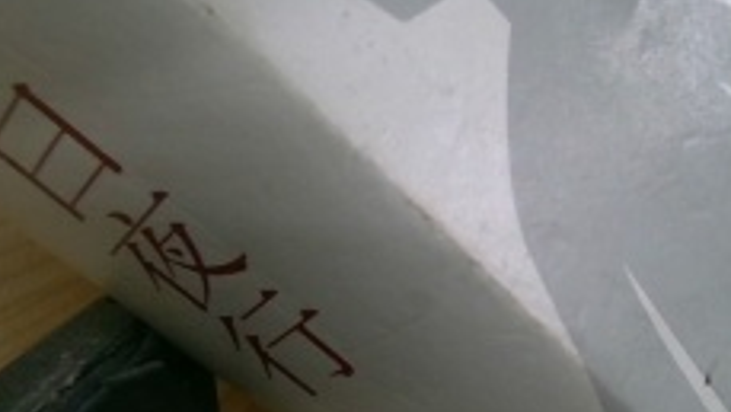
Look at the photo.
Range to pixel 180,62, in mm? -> ~54 millimeters.
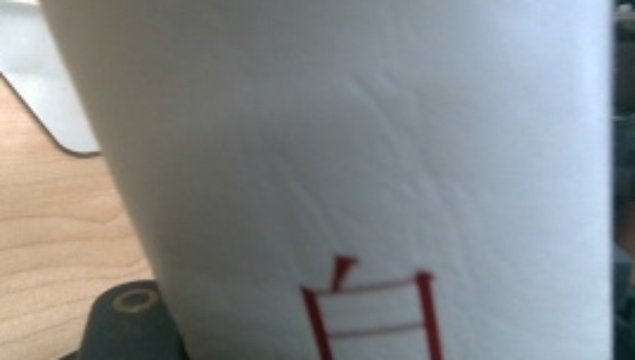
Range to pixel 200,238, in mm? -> ~58 millimeters.
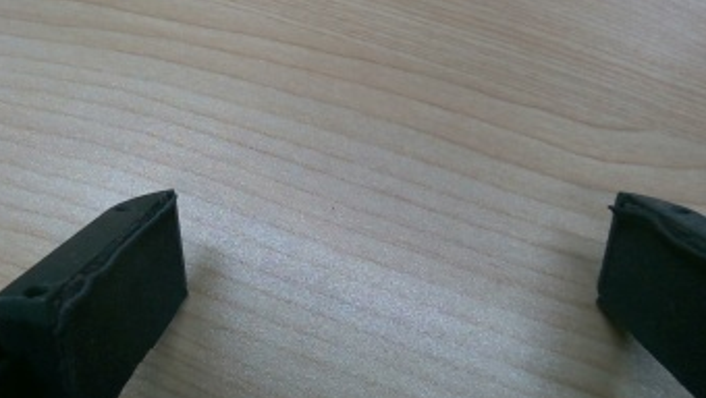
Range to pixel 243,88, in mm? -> ~120 millimeters.
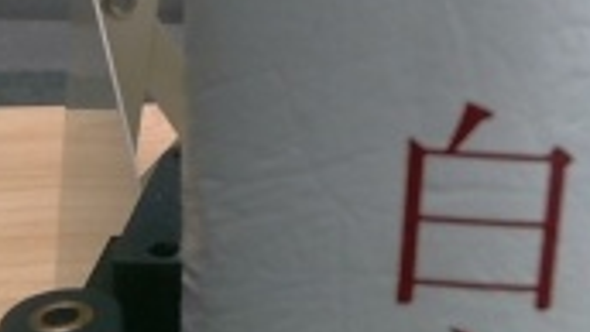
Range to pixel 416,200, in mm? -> ~56 millimeters.
